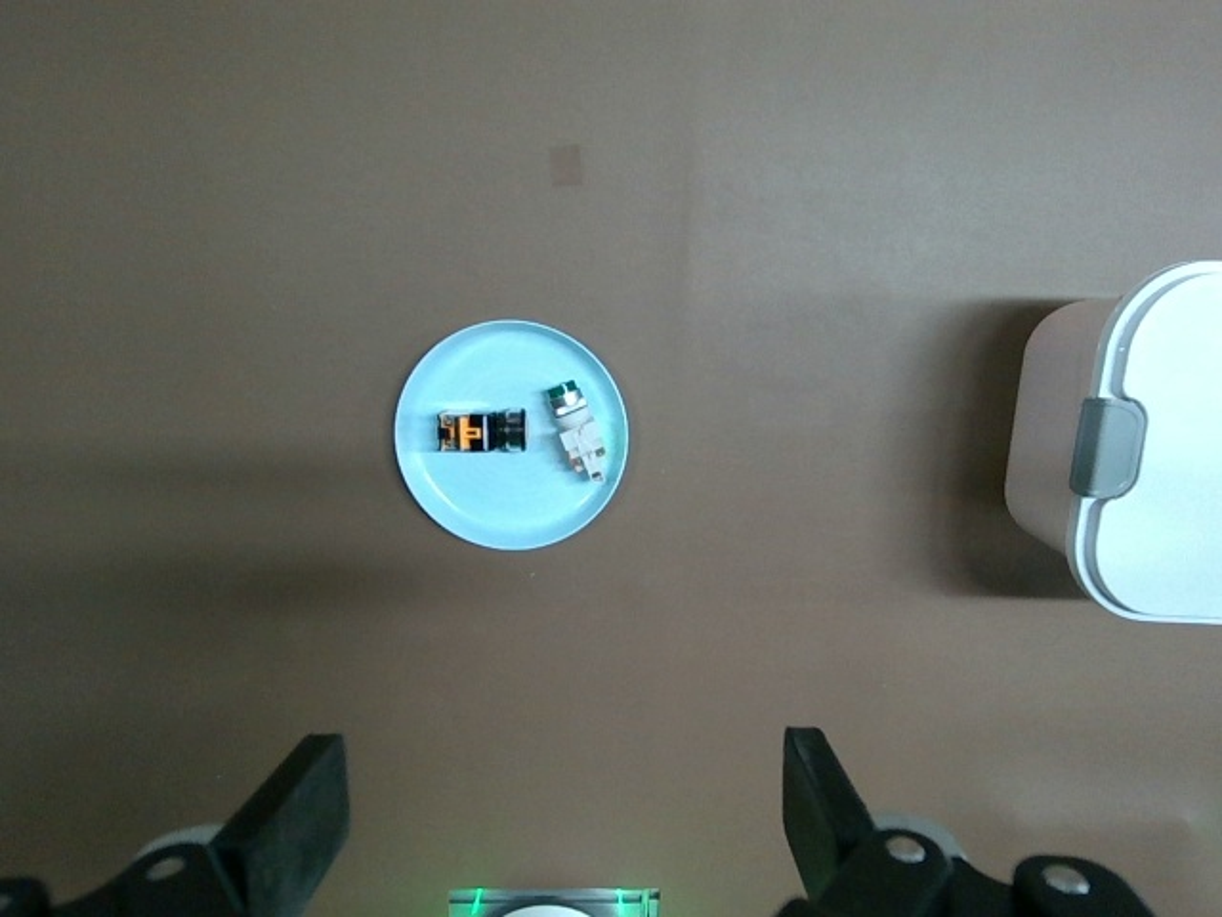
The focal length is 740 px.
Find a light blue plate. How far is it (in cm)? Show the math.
Pixel: (499, 522)
Opposite edges: (394, 435), (629, 435)
Span in pixels = 629 - 394 = 235 px
Actual span ≈ 18.7 cm
Distance from the camera = focal length · actual span / span in pixels = 740 · 18.7 / 235 = 58.9 cm
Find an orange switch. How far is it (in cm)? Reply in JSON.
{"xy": [482, 434], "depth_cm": 58.7}
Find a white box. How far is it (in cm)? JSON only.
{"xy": [1169, 383], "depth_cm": 46.4}
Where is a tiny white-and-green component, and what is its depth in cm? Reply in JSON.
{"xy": [575, 438], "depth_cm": 57.4}
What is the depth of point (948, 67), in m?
0.561
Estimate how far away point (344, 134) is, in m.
0.553
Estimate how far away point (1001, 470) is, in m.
0.626
